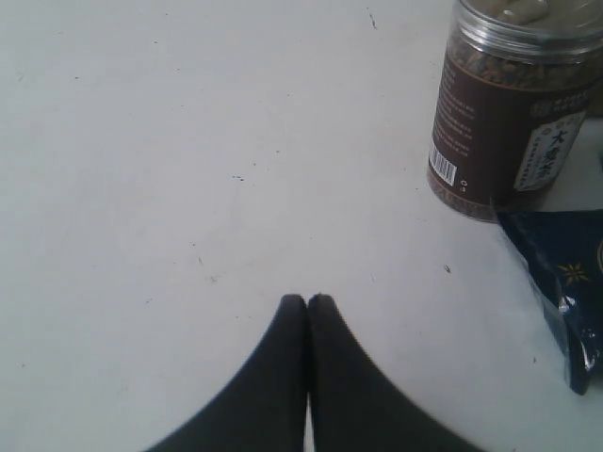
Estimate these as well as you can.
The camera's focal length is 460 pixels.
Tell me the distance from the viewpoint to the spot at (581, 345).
200 millimeters
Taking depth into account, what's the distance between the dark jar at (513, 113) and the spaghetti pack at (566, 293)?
85 millimeters
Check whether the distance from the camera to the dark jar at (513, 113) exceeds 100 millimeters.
Yes
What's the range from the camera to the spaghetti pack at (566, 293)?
211 millimeters
